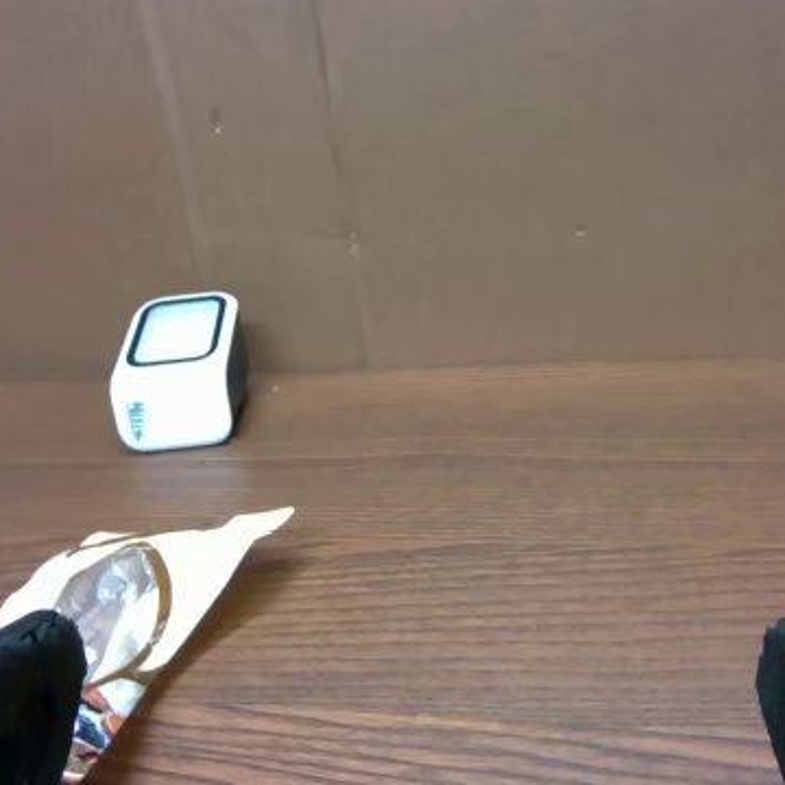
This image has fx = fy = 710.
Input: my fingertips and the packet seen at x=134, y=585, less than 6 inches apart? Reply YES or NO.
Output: NO.
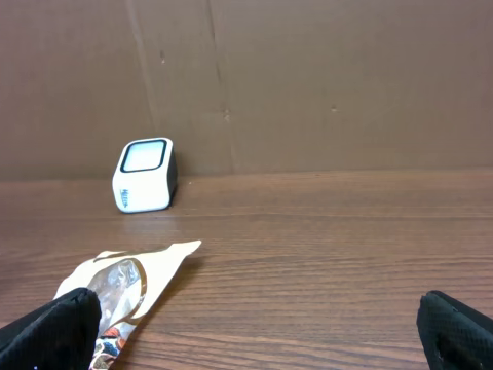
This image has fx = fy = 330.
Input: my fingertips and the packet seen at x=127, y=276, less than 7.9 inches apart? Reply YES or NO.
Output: NO.
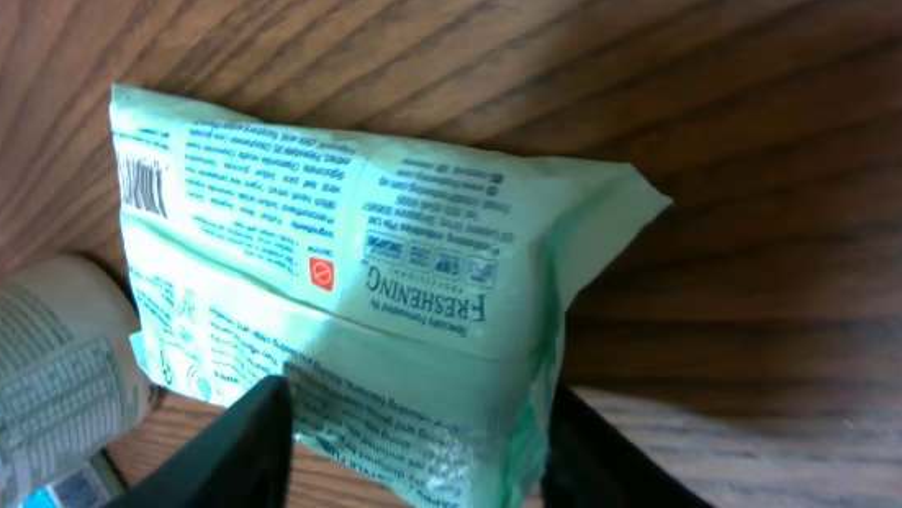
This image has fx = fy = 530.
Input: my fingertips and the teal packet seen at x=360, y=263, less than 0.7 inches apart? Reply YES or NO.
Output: NO.
